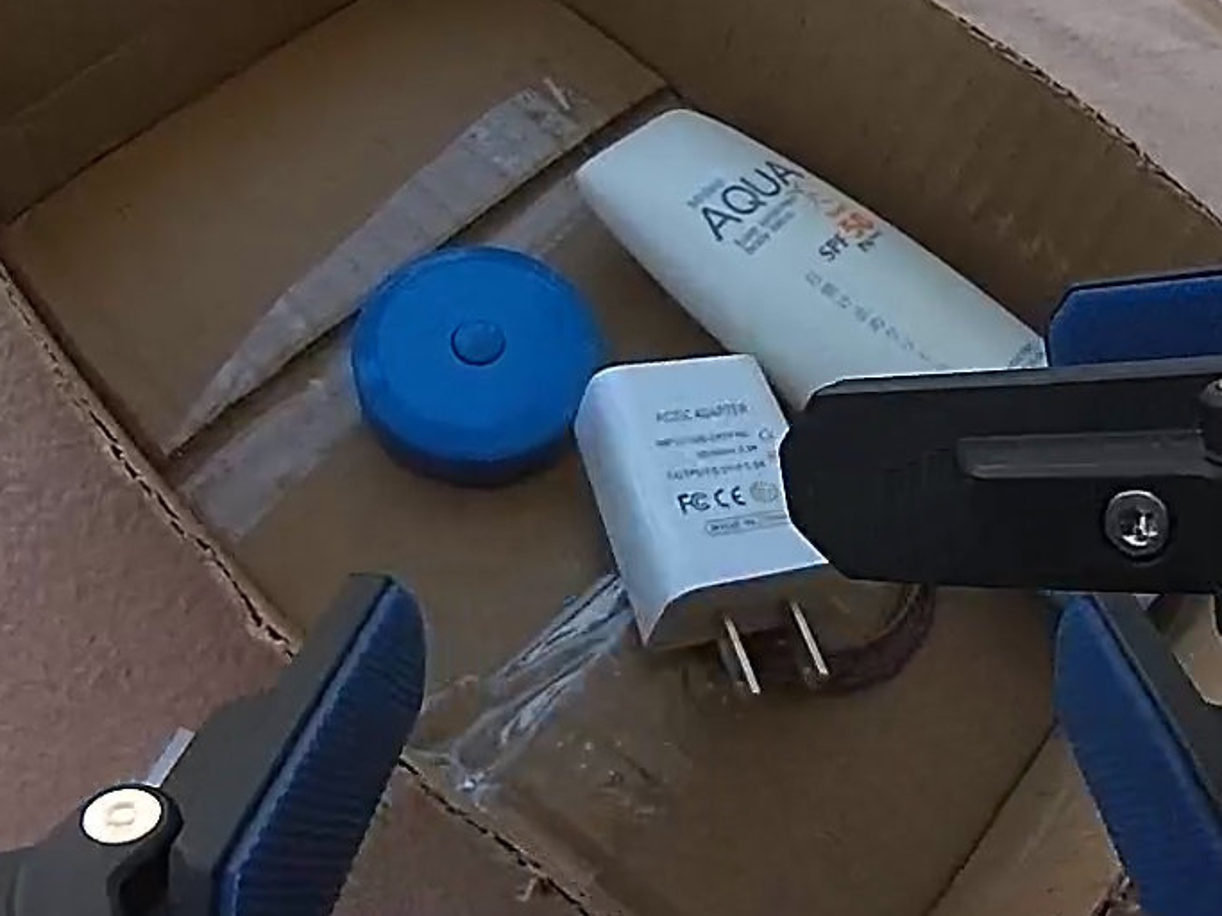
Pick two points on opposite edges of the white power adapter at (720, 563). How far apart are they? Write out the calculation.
Physical size ~ 6.3 cm
Edge pixels: (658, 361), (759, 690)
Size in pixels = sqrt((759 - 658)**2 + (690 - 361)**2) = 344 px
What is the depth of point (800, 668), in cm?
19.5
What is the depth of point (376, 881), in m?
0.165
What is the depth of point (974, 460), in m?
0.089
